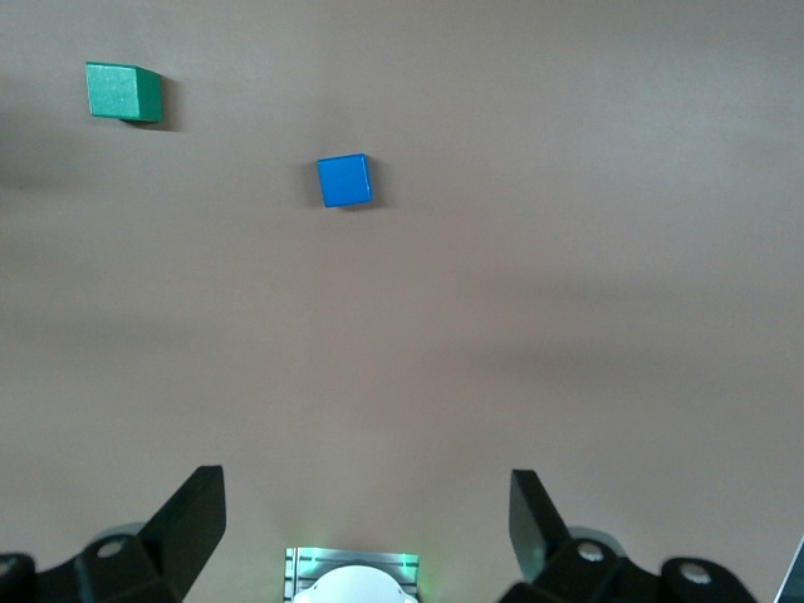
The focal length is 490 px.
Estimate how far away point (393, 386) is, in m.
0.63
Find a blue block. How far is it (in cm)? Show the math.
Location: (344, 179)
Endpoints: (341, 157), (348, 204)
Apparent size = √((348 - 341)² + (204 - 157)²) = 48 px
Real size ≈ 4.9 cm
Distance from the camera = focal length · real size / apparent size = 490 · 4.9 / 48 = 50.0 cm
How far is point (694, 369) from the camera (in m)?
0.64
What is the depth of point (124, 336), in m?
0.60
